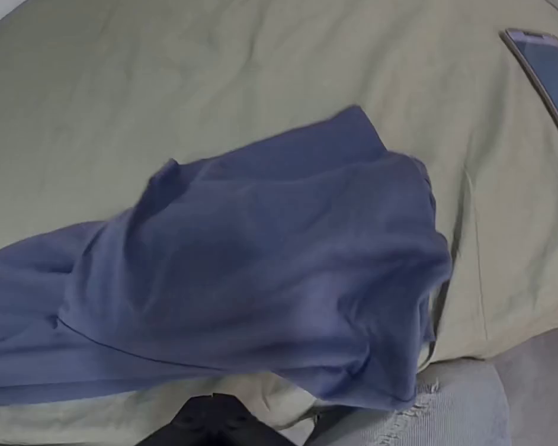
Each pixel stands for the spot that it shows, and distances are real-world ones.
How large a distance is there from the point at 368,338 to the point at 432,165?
12.2cm

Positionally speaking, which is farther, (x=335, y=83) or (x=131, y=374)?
(x=335, y=83)

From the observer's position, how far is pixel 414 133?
0.753 feet

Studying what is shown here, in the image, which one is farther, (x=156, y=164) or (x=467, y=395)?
(x=156, y=164)

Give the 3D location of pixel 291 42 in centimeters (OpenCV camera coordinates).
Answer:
(1.9, -17.1, 29.6)

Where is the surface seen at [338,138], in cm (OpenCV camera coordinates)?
(4.3, -5.9, 23.5)

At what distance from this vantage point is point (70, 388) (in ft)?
0.577

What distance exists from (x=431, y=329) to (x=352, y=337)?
47 millimetres

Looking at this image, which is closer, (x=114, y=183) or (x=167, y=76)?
(x=114, y=183)

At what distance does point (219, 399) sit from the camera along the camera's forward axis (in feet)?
0.318

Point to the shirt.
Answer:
[195, 271]

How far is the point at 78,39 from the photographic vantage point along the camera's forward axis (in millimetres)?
409

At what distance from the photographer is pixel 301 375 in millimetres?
169

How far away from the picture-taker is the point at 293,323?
6.97 inches

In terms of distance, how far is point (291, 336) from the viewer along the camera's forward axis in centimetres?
17.5

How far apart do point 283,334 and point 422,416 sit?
94 mm

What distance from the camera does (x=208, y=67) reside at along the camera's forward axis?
30.1cm

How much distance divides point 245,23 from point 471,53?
22.7 centimetres
